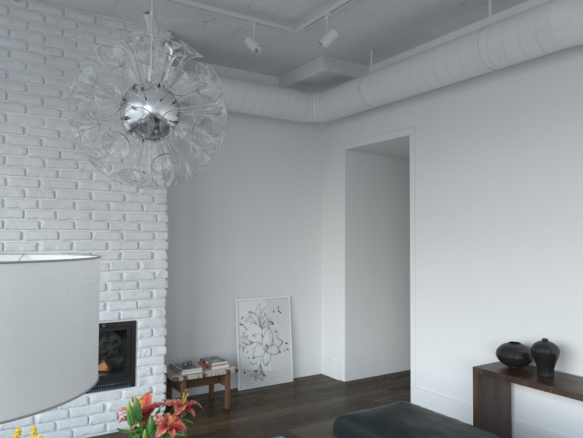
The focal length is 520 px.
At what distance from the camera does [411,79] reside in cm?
415

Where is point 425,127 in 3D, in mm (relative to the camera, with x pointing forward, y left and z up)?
(4572, -1181, 800)

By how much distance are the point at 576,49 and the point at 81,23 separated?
3547 mm

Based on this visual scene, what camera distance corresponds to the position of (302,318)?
18.6 feet

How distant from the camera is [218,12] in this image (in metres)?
3.80

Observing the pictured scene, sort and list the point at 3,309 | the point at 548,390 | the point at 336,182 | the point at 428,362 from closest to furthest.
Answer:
the point at 3,309, the point at 548,390, the point at 428,362, the point at 336,182

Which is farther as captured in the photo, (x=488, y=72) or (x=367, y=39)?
(x=367, y=39)

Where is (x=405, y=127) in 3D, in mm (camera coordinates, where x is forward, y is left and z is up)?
(4785, -1047, 837)

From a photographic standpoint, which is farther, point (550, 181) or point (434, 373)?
point (434, 373)

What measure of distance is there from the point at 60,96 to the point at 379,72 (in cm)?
257

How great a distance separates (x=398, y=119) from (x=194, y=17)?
6.66ft

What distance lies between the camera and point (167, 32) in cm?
432

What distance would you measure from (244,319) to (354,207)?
1.65 metres

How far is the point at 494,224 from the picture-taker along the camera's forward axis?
3.96 m

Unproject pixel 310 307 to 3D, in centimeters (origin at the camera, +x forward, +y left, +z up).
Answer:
(573, -21, -97)

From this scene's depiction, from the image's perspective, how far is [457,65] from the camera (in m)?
3.78

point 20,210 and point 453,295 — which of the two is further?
point 453,295

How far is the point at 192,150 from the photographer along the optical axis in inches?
82.0

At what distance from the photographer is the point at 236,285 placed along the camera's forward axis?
207 inches

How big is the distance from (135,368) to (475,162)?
3.14 metres

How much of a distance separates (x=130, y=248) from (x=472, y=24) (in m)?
3.27

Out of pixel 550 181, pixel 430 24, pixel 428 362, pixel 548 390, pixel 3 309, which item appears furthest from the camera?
pixel 428 362

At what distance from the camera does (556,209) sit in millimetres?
3552
